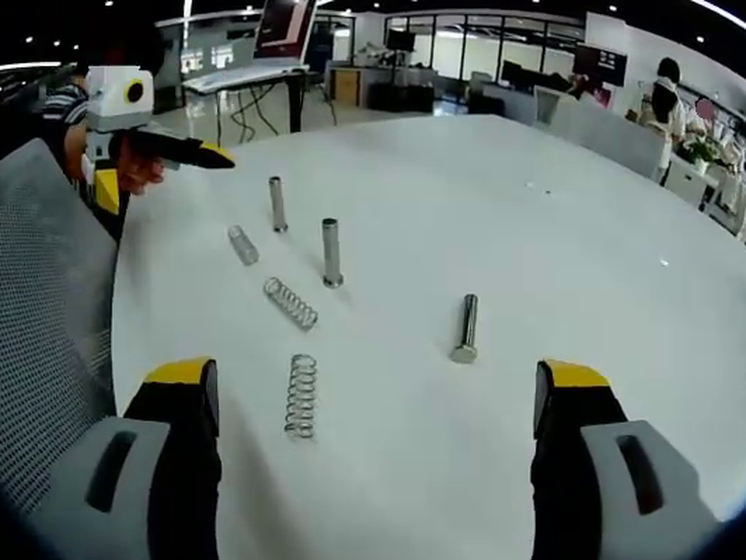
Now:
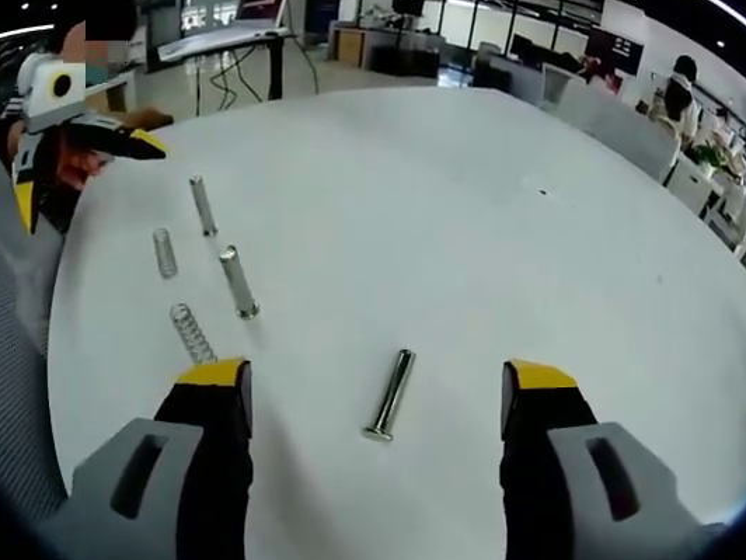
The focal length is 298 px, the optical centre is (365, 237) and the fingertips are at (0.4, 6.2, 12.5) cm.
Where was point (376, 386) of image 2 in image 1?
[452, 321]
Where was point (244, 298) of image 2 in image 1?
[335, 269]
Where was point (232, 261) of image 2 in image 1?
[334, 229]
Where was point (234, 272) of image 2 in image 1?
[332, 243]
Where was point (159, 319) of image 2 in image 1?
[246, 297]
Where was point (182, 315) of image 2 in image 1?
[275, 287]
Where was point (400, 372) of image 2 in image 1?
[468, 310]
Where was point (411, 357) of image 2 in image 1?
[474, 298]
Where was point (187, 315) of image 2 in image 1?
[279, 287]
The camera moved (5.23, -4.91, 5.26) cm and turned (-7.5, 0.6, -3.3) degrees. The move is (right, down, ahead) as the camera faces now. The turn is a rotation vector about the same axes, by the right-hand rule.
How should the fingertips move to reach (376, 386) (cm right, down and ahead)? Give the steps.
Match in image 1: (452, 321)
Lens distortion: small
Without the rotation = (452, 321) rotated by (7.5, -0.6, 3.3) degrees = (442, 285)
Disparity in y = 285 - 386 = -101 px
Pixels from centre = 285 - 237 = 48 px
Depth = (focal length * move down - pixels from centre * move ahead) / disparity = (298 * (-4.91) - 48 * 5.26) / (-101) = (-1463.18 - 252.48) / (-101) = -1715.66 / (-101) = 17.0 cm
Right of the camera ~ 0.7 cm
Down from the camera ~ 9.4 cm
Offset = (right, down, depth) - fingertips = (0.7, 9.4, 17.0) - (0.4, 6.2, 12.5) = (0.3, 3.2, 4.5) cm
Between the fingers? no
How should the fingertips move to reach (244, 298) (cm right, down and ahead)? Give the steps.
Match in image 1: (335, 269)
Lens distortion: too large to triangulate
Estimated depth ~ 17.9 cm
Right of the camera ~ -7.9 cm
Down from the camera ~ 3.9 cm
Offset = (right, down, depth) - fingertips = (-7.9, 3.9, 17.9) - (0.4, 6.2, 12.5) = (-8.3, -2.3, 5.4) cm
Between the fingers? no
